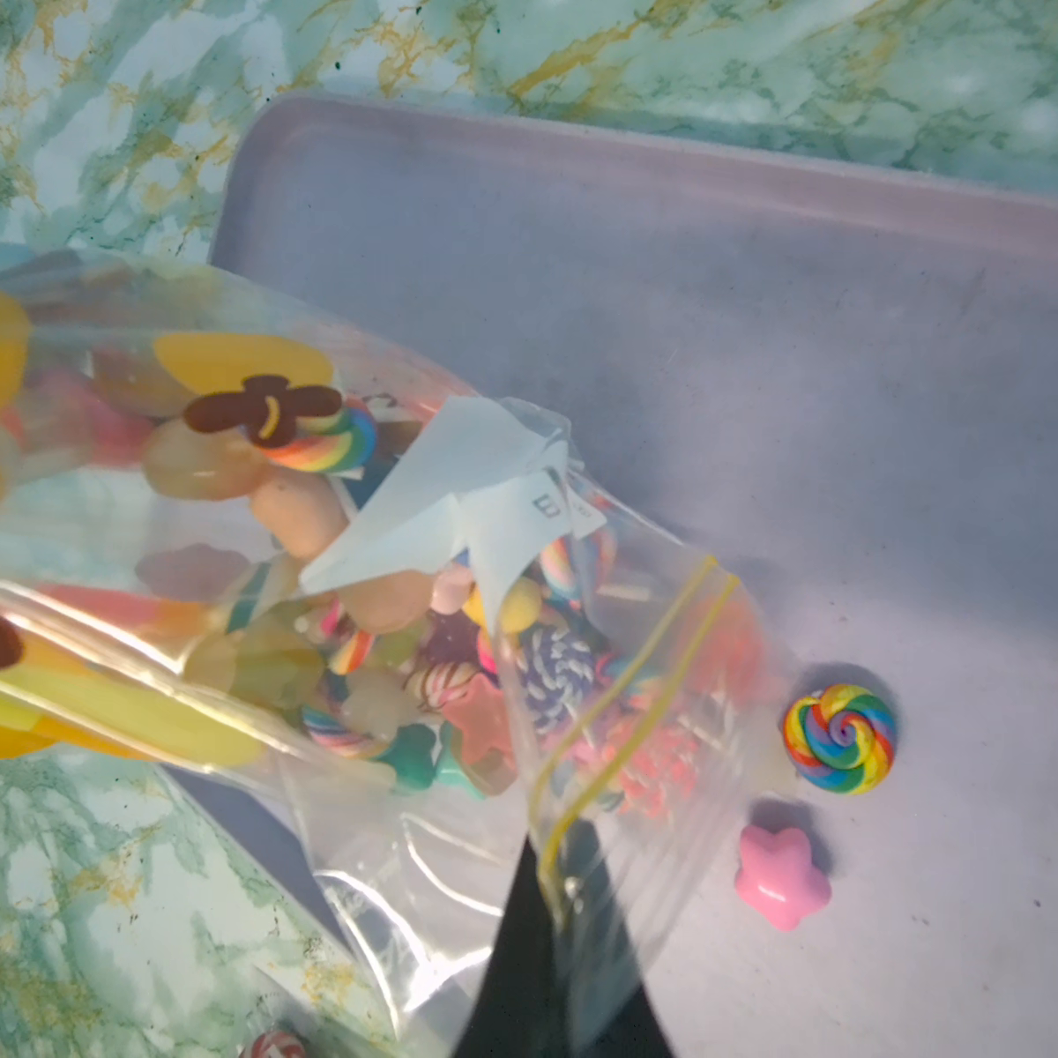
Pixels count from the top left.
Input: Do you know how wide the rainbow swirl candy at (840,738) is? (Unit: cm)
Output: About 2.7 centimeters
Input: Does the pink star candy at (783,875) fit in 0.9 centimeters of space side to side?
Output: No
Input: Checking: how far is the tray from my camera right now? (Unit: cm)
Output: About 14.8 centimeters
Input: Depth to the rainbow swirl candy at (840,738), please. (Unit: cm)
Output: About 15.0 centimeters
